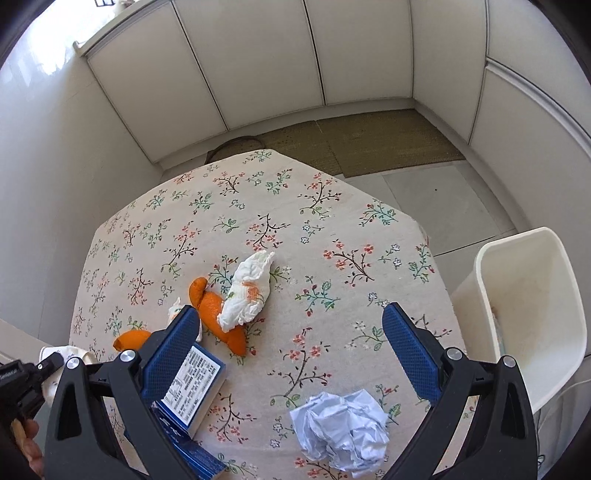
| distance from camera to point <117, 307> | 0.266 meters. |
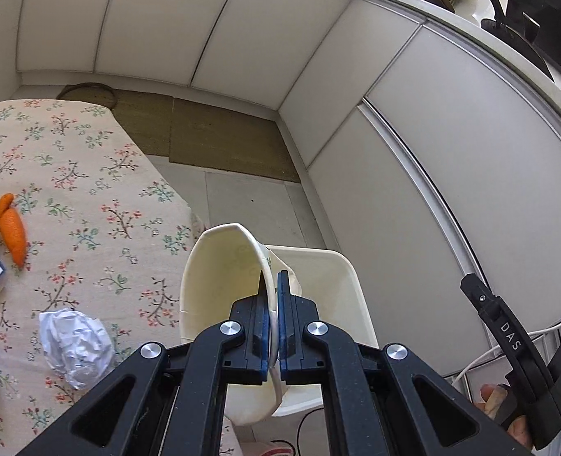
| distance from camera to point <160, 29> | 0.596 meters. |
